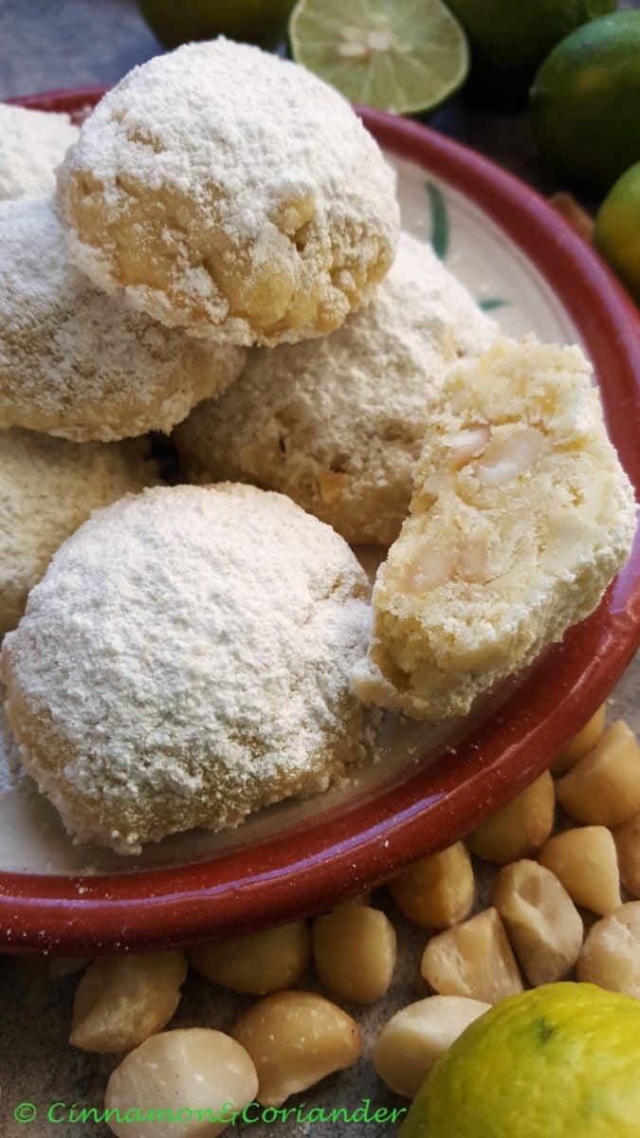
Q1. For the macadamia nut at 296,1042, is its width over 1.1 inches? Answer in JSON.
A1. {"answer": false}

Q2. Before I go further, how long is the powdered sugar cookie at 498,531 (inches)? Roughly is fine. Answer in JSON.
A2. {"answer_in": 2}

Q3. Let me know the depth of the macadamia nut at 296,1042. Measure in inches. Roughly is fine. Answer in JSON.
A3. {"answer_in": 8}

